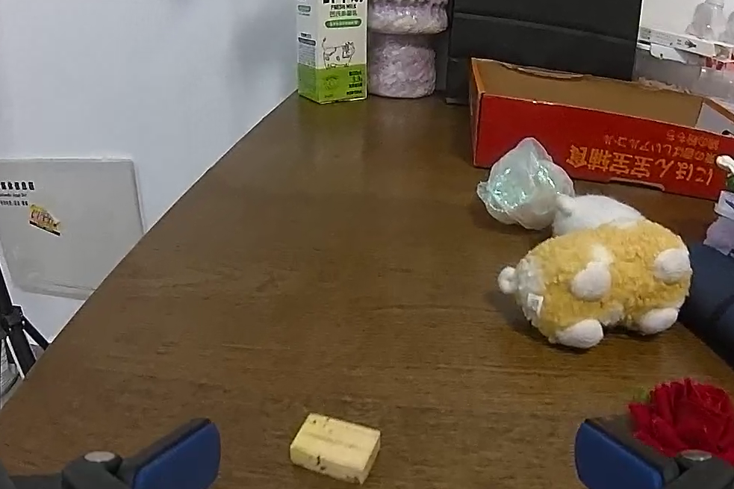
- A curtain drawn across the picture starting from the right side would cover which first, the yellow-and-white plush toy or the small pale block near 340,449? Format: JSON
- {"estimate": "the yellow-and-white plush toy"}
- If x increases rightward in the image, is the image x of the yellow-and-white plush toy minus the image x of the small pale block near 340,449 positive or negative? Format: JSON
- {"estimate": "positive"}
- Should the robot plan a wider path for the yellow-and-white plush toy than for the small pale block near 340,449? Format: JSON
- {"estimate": "yes"}
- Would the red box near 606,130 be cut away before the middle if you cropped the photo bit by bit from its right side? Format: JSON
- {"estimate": "yes"}
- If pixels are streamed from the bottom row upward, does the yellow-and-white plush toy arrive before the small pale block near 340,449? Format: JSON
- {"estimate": "no"}
